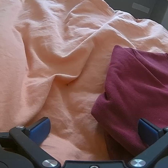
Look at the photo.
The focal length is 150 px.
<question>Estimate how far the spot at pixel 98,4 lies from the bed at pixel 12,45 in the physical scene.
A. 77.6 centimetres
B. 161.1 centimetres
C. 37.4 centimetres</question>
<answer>C</answer>
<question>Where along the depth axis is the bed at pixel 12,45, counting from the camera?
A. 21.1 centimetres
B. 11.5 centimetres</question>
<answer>A</answer>
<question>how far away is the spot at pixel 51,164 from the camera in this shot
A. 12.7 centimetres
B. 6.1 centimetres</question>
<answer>B</answer>
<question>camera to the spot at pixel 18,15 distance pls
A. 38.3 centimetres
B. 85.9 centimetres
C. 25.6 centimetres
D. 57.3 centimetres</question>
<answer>A</answer>
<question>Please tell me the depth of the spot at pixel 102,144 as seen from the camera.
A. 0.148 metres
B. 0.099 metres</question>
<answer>A</answer>
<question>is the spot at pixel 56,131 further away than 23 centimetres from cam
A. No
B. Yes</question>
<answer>A</answer>
